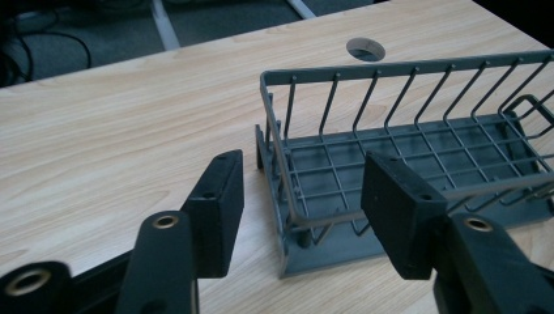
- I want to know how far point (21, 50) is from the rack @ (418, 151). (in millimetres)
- Close to 1648 mm.
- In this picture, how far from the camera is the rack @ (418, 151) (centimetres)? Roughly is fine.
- 25 cm or so.
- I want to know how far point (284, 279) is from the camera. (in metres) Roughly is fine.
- 0.20 m, roughly.
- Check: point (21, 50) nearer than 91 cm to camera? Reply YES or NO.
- NO.
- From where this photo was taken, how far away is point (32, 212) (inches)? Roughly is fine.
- Around 8 in.
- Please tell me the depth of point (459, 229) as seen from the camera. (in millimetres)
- I'd say 64 mm.
